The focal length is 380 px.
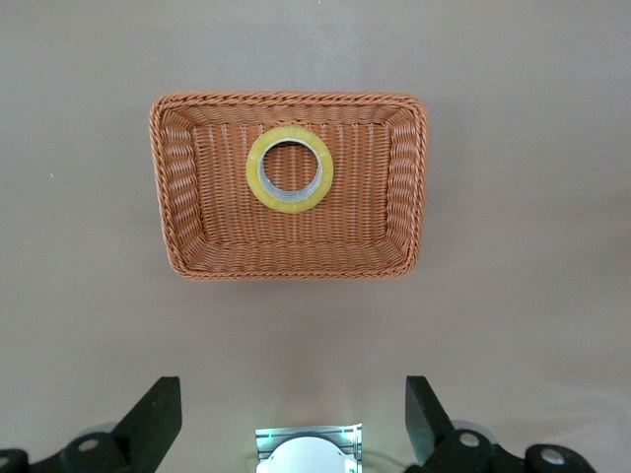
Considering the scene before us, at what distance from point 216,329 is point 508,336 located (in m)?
0.488

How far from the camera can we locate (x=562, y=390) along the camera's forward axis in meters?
0.684

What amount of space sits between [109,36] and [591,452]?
106.7cm

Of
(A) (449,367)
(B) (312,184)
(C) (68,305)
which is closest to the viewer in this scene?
(B) (312,184)

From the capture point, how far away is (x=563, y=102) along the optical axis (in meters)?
0.530

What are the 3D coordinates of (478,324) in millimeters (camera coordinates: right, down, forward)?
(267, 140, 634)

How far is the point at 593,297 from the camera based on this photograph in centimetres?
62.6

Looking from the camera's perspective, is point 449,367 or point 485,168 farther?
point 449,367

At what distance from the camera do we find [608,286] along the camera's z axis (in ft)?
2.040

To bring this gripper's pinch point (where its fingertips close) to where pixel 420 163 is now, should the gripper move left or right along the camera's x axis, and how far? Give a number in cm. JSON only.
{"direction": "right", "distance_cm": 14.1}

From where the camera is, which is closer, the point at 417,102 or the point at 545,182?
the point at 417,102

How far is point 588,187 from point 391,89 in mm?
335

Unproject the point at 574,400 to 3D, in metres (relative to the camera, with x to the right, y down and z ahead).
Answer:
(0.467, 0.292, 0.692)

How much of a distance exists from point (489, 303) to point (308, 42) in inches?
18.96

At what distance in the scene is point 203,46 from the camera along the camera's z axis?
492 millimetres

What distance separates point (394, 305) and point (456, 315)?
107 mm

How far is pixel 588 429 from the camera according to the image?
2.342 ft

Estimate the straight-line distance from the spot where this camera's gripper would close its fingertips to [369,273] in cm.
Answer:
37.7

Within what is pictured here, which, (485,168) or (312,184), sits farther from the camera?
(485,168)

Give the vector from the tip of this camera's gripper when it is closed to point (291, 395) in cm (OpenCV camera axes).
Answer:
(-3.7, 20.8, 49.9)

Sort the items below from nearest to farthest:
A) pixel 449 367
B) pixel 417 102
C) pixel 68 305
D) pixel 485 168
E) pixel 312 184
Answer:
pixel 417 102
pixel 312 184
pixel 485 168
pixel 68 305
pixel 449 367

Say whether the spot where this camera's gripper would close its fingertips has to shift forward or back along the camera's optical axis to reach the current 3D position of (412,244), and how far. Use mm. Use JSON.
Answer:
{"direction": "forward", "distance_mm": 358}

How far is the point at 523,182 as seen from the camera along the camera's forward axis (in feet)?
1.848

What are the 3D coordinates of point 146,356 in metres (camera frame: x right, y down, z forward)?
(-0.285, 0.191, 0.629)

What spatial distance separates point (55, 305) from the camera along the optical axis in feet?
1.954

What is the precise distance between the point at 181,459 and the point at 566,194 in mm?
795

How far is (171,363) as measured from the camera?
0.635 meters
